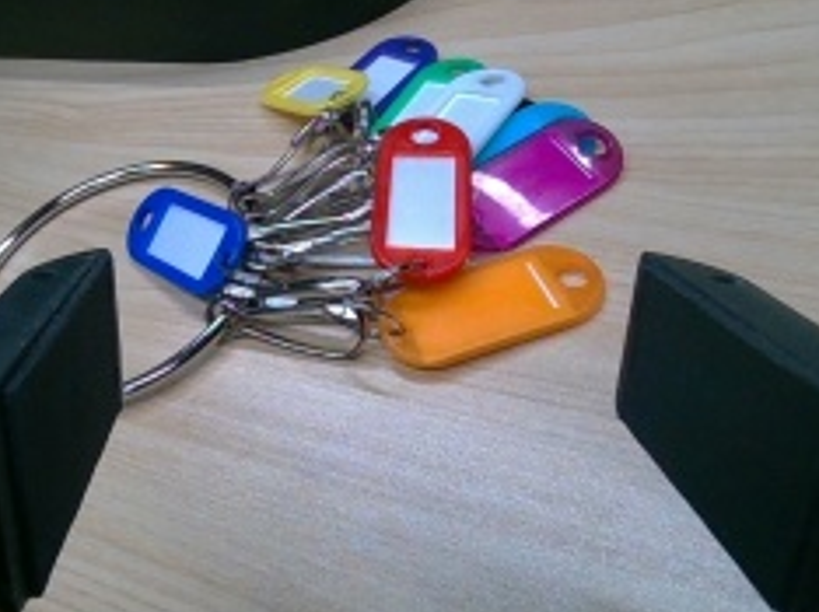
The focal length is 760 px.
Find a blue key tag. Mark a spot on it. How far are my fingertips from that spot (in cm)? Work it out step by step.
Where the fingertips would meet: pixel (366, 331), depth: about 11.2 cm
Blue key tag: pixel (187, 232), depth: about 18.7 cm
Ahead = object depth - fingertip depth = 18.7 - 11.2 = 7.5 cm
Right of the fingertips: about -3.8 cm
Down from the fingertips: about -1.9 cm
Straight-line distance = sqrt(ahead^2 + right^2 + down^2) = sqrt(7.5^2 + (-3.8)^2 + (-1.9)^2) = 8.6 cm
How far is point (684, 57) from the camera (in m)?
0.20
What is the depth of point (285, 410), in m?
0.16
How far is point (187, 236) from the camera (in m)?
0.19
